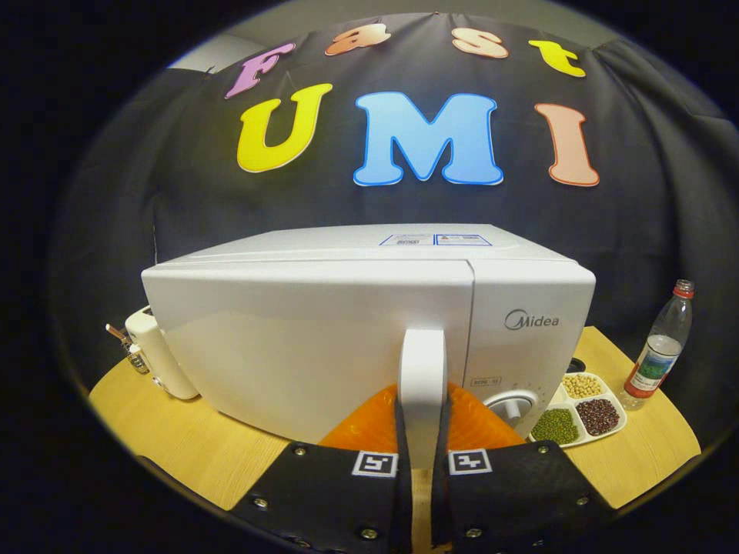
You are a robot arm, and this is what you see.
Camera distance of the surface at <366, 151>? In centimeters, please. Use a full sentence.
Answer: In camera coordinates, the surface at <366, 151> has a depth of 53.5 cm.
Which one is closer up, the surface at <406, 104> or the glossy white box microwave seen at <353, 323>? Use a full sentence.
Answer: Measured from the camera, the closer of the surface at <406, 104> and the glossy white box microwave seen at <353, 323> is the glossy white box microwave seen at <353, 323>.
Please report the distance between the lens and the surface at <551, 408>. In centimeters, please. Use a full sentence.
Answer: The distance from the camera to the surface at <551, 408> is 20.2 cm.
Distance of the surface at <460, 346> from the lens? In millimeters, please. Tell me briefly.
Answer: The surface at <460, 346> is at a depth of 118 mm.
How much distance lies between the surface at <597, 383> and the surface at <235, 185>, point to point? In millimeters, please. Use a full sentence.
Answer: Taking depth into account, the surface at <597, 383> and the surface at <235, 185> are 964 mm apart.
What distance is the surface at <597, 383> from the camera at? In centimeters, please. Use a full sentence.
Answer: The distance from the camera to the surface at <597, 383> is 20.6 cm.
